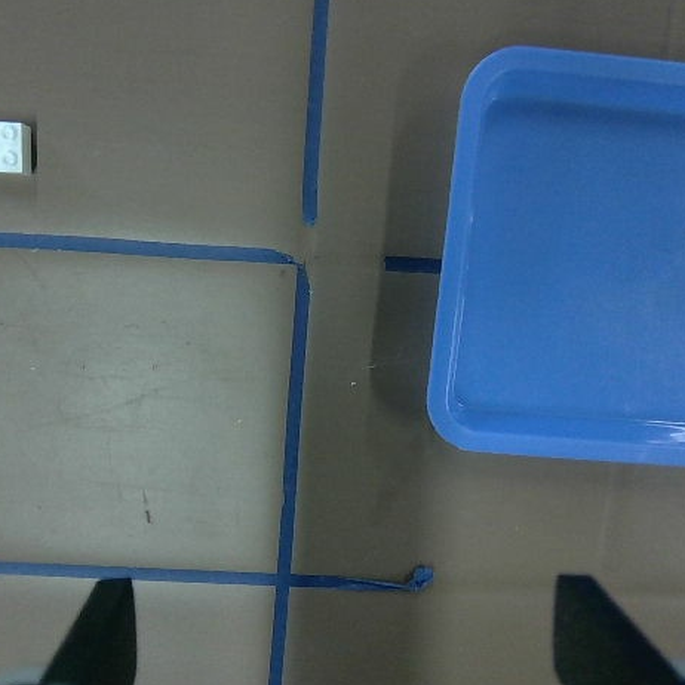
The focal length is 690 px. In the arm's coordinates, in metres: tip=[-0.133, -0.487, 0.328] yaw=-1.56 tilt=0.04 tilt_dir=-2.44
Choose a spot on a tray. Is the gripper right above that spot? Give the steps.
Tray: at (602, 313)
Going straight down, the gripper lands at: (298, 352)
Offset right in the image ~ 0.216 m
Offset up in the image ~ 0.026 m
Image right, in the arm's axes = (cos(yaw), sin(yaw)) = (cos(-1.56), sin(-1.56)) = (0.011, -1.000)
Image up, in the arm's axes = (-sin(yaw), cos(yaw)) = (1.000, 0.011)
Move = offset right * image right + offset up * image up = 0.216 * (0.011, -1.000) + 0.026 * (1.000, 0.011) = (0.028, -0.216) m
Goal = tip + move = (-0.133, -0.487) + (0.028, -0.216) = (-0.105, -0.703) m
Distance to move = sqrt(0.028**2 + (-0.216)**2) = 0.218 m
Lined up (within 0.02 m)? 0.218 >= 0.02, so no
